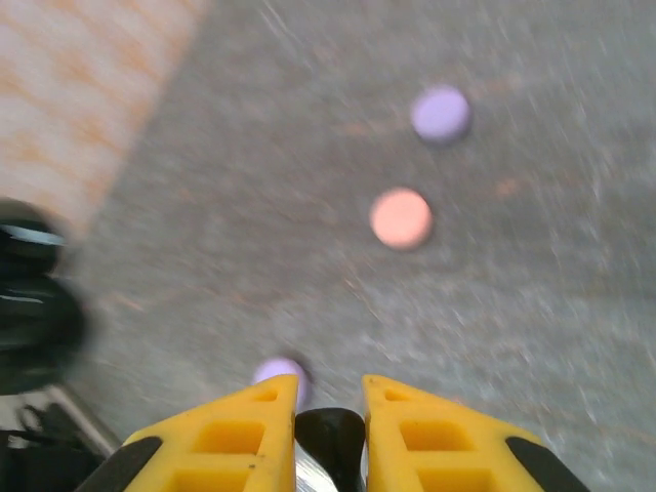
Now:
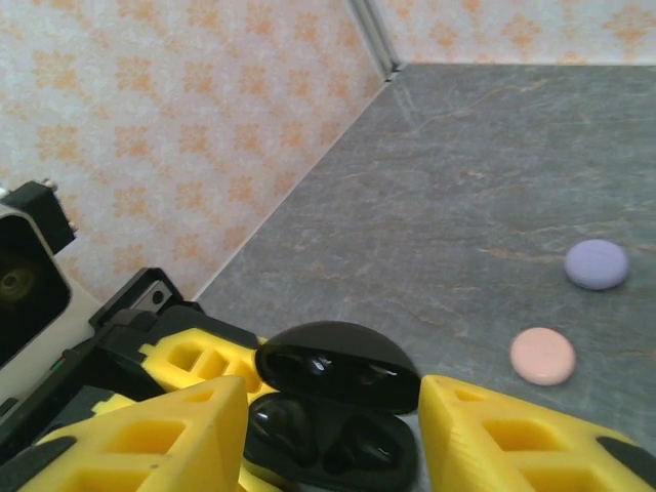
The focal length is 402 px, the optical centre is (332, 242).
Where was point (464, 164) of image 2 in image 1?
[311, 45]
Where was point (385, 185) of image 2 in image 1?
[238, 87]
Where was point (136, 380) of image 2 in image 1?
moved
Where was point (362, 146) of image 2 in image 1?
[208, 51]
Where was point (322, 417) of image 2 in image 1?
moved
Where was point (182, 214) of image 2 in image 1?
[22, 174]
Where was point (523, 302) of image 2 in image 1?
[381, 172]
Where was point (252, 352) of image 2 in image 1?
moved
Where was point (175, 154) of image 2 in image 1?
out of view
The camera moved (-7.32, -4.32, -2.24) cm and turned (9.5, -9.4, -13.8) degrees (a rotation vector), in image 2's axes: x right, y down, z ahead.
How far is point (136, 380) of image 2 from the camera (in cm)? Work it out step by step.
Same point in image 1: it moved, so can't triangulate
Estimated depth ≈ 14.1 cm
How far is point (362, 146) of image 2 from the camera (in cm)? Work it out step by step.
Same point in image 1: (208, 51)
Lens distortion: small
Without the rotation = (208, 51) rotated by (-9.5, 9.4, 13.8) degrees = (319, 117)
Shift in x = 319 - 362 = -43 px
Pixels from centre = 319 - 332 = -13 px
Depth = (focal length × move right - pixels from centre × move ahead) / shift = (402 × (-7.32) - (-13) × (-2.24)) / (-43) = (-2942.64 - 29.12) / (-43) = -2971.76 / (-43) = 69.1 cm
